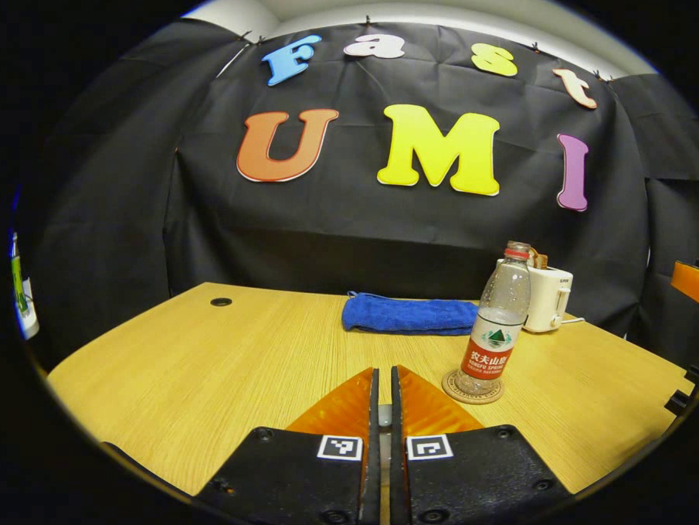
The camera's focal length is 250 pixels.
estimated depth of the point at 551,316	38.5 cm
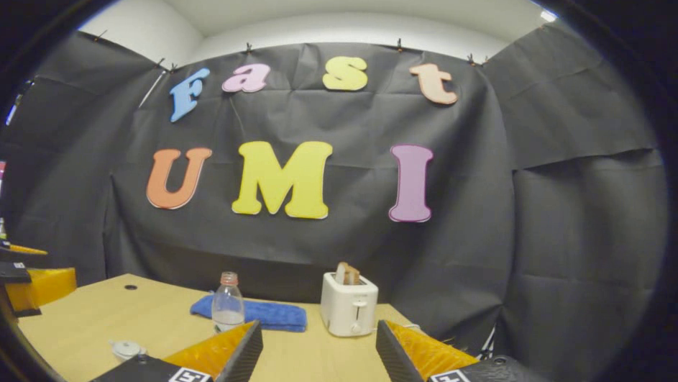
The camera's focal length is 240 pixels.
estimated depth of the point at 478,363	5.8 cm
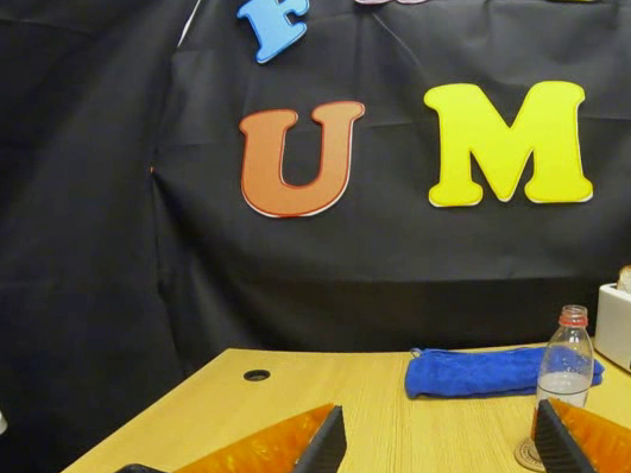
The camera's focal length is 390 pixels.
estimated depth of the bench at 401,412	50.2 cm
